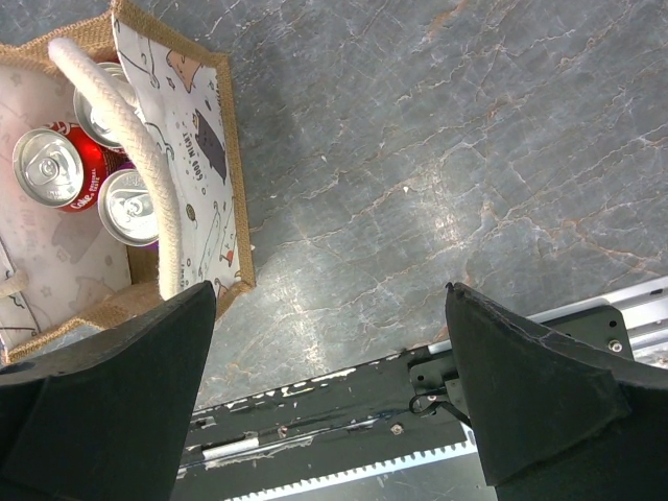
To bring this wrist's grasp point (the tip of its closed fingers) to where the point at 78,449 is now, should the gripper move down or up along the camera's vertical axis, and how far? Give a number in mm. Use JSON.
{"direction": "down", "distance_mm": 17}

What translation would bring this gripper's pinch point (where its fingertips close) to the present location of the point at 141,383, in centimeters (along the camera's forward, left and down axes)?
(-5.7, 4.2, 1.3)

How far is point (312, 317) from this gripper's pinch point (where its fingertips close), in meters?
0.263

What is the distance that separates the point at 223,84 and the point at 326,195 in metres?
0.134

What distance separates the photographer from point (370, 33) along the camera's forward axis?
1.122 ft

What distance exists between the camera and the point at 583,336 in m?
0.367

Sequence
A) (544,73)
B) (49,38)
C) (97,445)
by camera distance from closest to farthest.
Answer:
(97,445) < (49,38) < (544,73)

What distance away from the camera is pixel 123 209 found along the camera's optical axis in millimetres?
282

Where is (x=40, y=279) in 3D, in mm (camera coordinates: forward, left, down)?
(305, 222, 21)

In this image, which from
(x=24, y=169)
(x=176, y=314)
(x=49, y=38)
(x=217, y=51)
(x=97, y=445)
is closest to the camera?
(x=97, y=445)

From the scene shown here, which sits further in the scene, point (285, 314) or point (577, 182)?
point (285, 314)

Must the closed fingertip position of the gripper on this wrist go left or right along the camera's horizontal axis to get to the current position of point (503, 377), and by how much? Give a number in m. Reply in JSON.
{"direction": "right", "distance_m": 0.044}

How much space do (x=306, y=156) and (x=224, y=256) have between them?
117 mm

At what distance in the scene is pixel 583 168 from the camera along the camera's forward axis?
0.346m

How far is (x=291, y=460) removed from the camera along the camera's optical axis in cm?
44.6

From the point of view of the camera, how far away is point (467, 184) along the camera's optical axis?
361 millimetres

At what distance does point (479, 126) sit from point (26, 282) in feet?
1.230

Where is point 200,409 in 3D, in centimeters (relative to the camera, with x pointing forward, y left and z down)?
(44.8, 14.7, 17.4)

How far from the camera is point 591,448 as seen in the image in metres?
0.067

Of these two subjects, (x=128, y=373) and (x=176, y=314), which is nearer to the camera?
(x=128, y=373)

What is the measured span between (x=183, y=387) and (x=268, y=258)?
28.3 centimetres

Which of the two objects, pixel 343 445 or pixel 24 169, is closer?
pixel 24 169

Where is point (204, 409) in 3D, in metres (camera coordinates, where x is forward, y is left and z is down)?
(0.447, 0.143, 0.174)

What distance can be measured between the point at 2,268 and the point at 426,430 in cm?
39.2

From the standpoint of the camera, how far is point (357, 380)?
416 mm

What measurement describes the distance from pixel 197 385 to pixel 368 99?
0.963 feet

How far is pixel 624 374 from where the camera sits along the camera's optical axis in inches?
2.75
